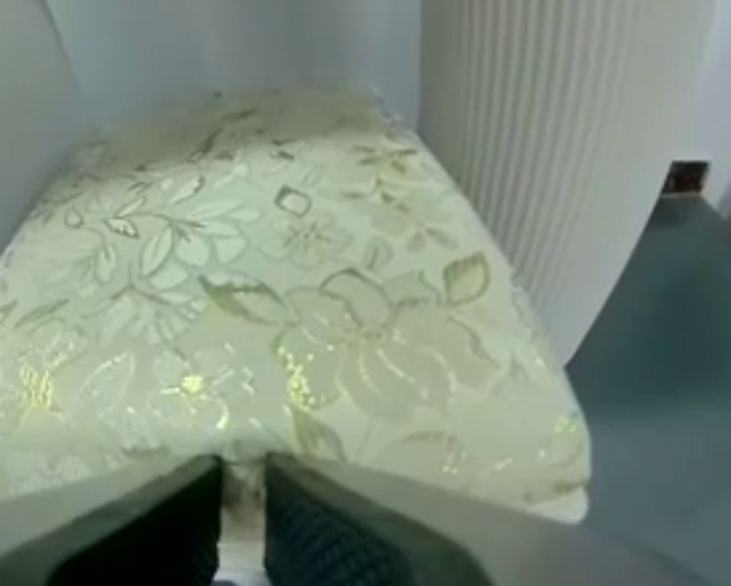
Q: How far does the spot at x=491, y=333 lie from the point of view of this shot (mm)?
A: 141 mm
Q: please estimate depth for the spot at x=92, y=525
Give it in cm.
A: 5.6 cm
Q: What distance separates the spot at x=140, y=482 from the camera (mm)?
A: 78 mm
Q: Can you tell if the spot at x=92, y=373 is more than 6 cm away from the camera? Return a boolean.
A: true
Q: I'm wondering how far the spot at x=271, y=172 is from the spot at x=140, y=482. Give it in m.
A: 0.140 m
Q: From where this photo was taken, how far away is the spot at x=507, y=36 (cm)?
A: 28.9 cm
